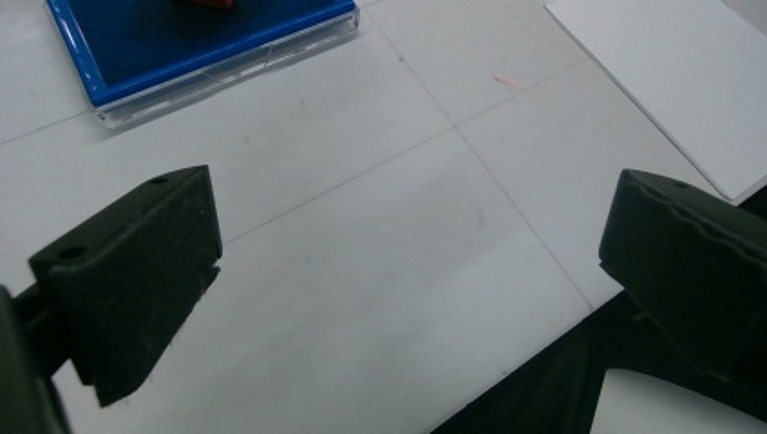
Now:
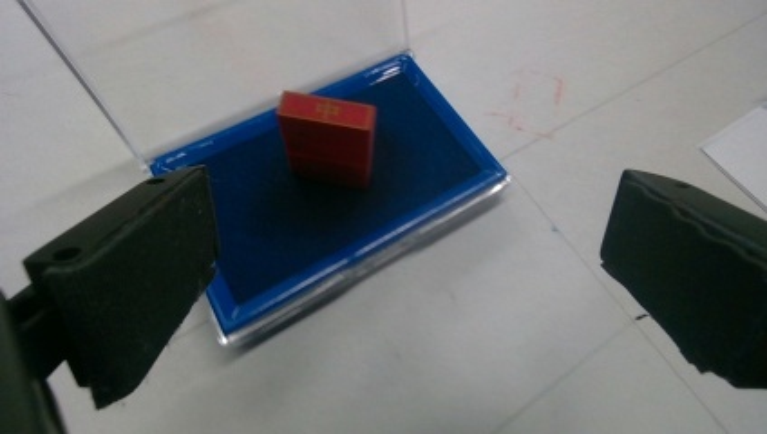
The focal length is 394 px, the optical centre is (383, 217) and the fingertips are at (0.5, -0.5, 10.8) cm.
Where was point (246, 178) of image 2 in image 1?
out of view
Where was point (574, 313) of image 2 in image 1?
[405, 119]
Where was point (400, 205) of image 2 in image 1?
[260, 22]
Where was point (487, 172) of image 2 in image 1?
[339, 2]
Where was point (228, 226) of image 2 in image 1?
[107, 32]
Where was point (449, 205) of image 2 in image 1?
[304, 25]
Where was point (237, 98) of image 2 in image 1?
out of view
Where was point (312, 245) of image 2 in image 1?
[180, 47]
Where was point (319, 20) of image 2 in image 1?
out of view
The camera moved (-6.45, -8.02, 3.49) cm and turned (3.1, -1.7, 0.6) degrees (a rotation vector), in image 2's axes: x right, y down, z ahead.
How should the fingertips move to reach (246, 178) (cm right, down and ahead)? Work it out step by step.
Match in image 1: out of view, so can't triangulate
Depth ≈ 16.8 cm
Right of the camera = (x − centre x) × depth ÷ focal length = (246 − 383) × 16.8 ÷ 394 = -5.8 cm
Down from the camera = (y − centre y) × depth ÷ focal length = (178 − 217) × 16.8 ÷ 394 = -1.7 cm
Offset = (right, down, depth) − fingertips = (-5.8, -1.7, 16.8) − (0.5, -0.5, 10.8) = (-6.3, -1.2, 6.0) cm
Between the fingers? no
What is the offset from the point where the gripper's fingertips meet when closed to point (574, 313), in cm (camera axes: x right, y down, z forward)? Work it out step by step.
Match in image 1: (405, 119)
Lens distortion: small
Without the rotation = (405, 119) rotated by (-3.1, 1.7, -0.6) degrees = (416, 141)
Shift in y = 141 − 313 = -172 px
Pixels from centre = 141 − 217 = -76 px
Depth = (focal length × move down − pixels from centre × move ahead) ÷ shift = (394 × (-8.02) − (-76) × 3.49) ÷ (-172) = (-3159.88 − (-265.24)) ÷ (-172) = -2894.64 ÷ (-172) = 16.8 cm
Right of the camera = (x − centre x) × depth ÷ focal length = (574 − 383) × 16.8 ÷ 394 = 8.1 cm
Down from the camera = (y − centre y) × depth ÷ focal length = (313 − 217) × 16.8 ÷ 394 = 4.1 cm
Offset = (right, down, depth) − fingertips = (8.1, 4.1, 16.8) − (0.5, -0.5, 10.8) = (7.6, 4.6, 6.0) cm
Between the fingers? no
